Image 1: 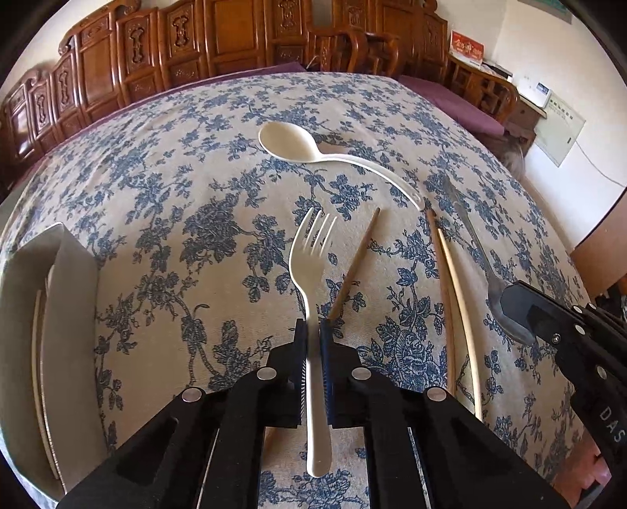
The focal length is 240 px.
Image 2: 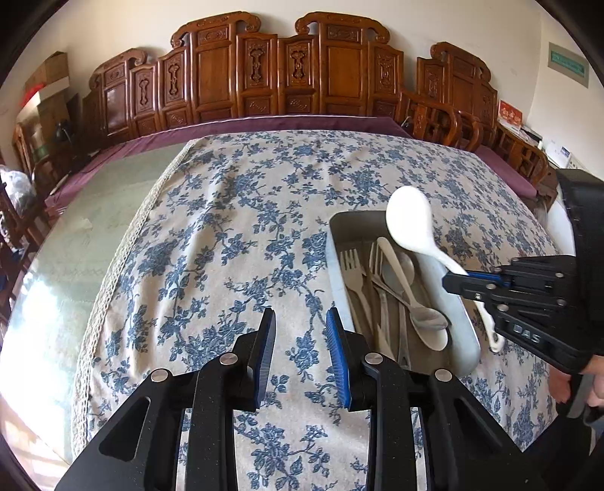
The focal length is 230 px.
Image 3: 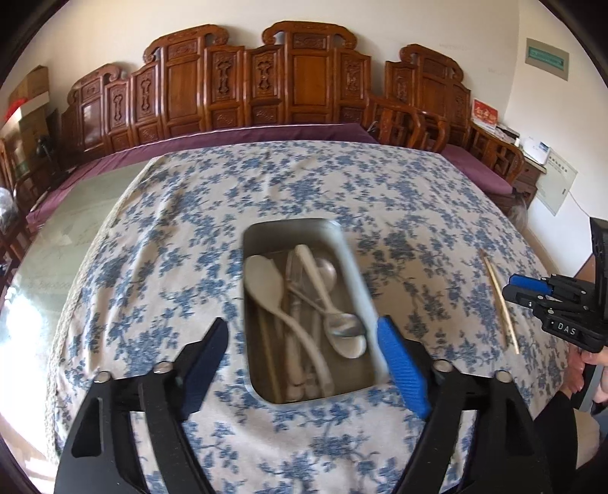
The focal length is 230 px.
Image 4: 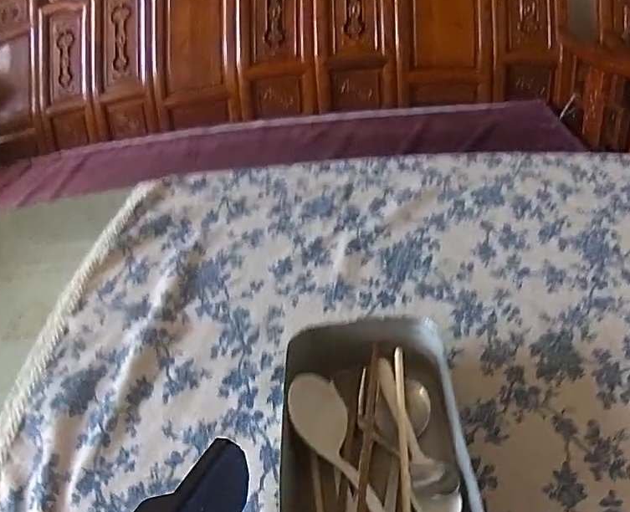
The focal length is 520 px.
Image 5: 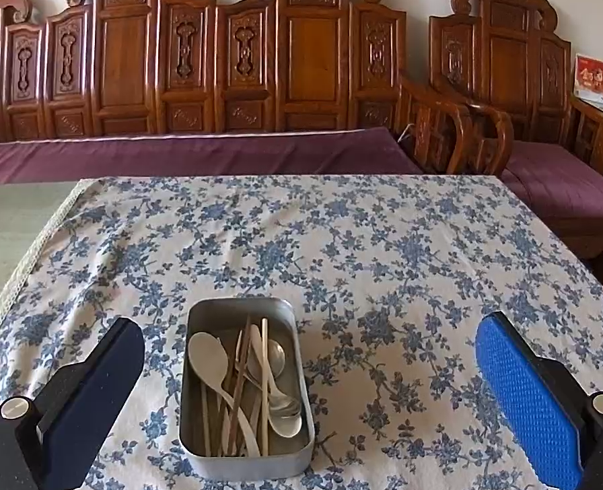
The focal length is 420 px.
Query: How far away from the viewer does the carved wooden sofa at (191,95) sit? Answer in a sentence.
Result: Looking through the camera, the carved wooden sofa at (191,95) is about 1397mm away.
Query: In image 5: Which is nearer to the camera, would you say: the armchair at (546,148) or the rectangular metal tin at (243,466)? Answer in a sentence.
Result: Measured from the camera, the closer of the armchair at (546,148) and the rectangular metal tin at (243,466) is the rectangular metal tin.
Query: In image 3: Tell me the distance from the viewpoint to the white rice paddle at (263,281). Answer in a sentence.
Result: The depth of the white rice paddle at (263,281) is 255mm.
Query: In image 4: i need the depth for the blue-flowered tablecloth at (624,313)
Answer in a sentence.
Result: The range from the camera to the blue-flowered tablecloth at (624,313) is 448mm.
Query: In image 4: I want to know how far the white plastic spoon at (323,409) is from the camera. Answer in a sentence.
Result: The white plastic spoon at (323,409) is at a depth of 380mm.
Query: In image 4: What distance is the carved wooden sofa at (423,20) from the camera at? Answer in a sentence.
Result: Measured from the camera, the carved wooden sofa at (423,20) is 1294mm away.
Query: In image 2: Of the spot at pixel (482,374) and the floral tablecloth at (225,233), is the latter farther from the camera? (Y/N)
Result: Y
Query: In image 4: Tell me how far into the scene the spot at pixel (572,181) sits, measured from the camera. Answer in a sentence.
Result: Along the camera's viewing axis, the spot at pixel (572,181) is 696mm out.
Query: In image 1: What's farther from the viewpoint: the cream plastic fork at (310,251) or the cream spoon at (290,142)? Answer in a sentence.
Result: Looking at the cream plastic fork at (310,251) and the cream spoon at (290,142), the one further back is the cream spoon.
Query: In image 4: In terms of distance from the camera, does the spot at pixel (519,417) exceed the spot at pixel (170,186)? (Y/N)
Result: N
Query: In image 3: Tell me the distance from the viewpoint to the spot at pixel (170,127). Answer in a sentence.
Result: The spot at pixel (170,127) has a depth from the camera of 1021mm.
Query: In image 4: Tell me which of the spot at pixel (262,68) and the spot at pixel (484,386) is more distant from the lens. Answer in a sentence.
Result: Out of the spot at pixel (262,68) and the spot at pixel (484,386), the one further from the camera is the spot at pixel (262,68).
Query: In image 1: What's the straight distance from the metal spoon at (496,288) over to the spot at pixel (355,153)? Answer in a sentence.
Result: A string stretched from the metal spoon at (496,288) to the spot at pixel (355,153) would measure 196mm.
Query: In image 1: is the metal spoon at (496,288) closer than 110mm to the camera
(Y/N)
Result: N
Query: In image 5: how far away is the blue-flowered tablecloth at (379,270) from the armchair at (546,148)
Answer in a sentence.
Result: The estimated distance from the blue-flowered tablecloth at (379,270) to the armchair at (546,148) is 1260mm.
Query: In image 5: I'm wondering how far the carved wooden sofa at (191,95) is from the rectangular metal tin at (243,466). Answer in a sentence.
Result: Between the rectangular metal tin at (243,466) and the carved wooden sofa at (191,95), the distance is 1341mm.
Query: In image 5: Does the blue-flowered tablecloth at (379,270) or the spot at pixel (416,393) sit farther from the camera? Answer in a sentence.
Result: Of the two, the blue-flowered tablecloth at (379,270) and the spot at pixel (416,393), the farther is the blue-flowered tablecloth at (379,270).
